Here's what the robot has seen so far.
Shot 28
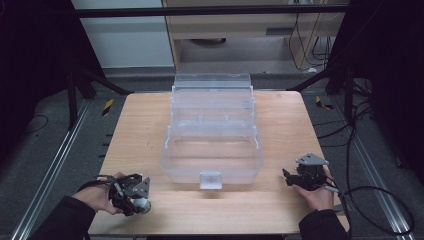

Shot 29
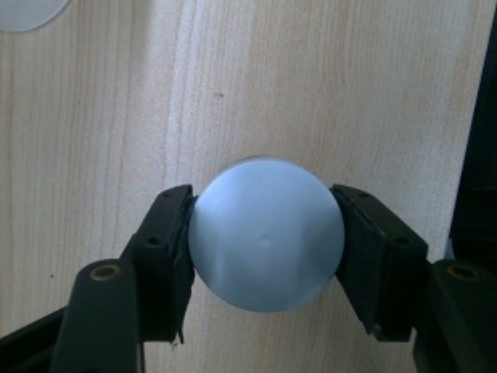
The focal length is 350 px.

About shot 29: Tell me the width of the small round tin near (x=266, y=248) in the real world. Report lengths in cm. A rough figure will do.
4
